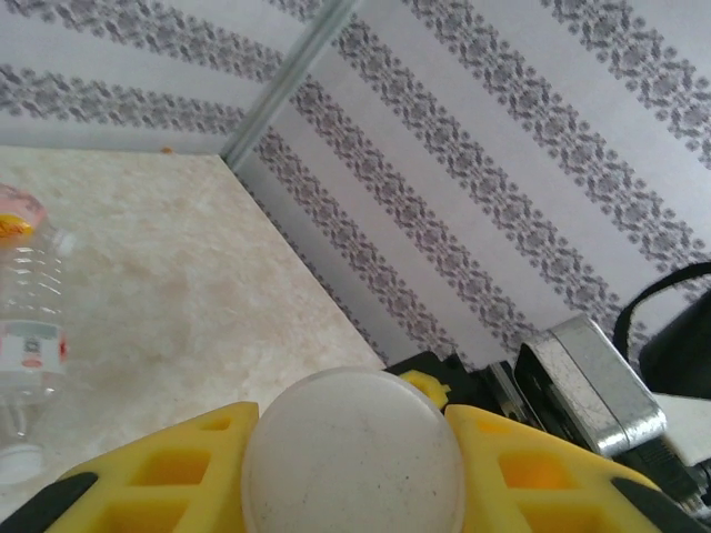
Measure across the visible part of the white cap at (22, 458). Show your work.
True size ≈ 2.9 cm
Edges: (22, 444), (22, 481)
Apparent size = 481 - 444 = 37 px
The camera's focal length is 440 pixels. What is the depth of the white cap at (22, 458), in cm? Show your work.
Distance from the camera = focal length × true size / apparent size = 440 × 2.9 / 37 = 34.5 cm
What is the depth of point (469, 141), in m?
0.736
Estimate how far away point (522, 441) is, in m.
0.075
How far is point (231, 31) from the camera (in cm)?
68.0
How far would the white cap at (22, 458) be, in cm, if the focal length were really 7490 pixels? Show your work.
Distance from the camera = focal length × true size / apparent size = 7490 × 2.9 / 37 = 587.1 cm
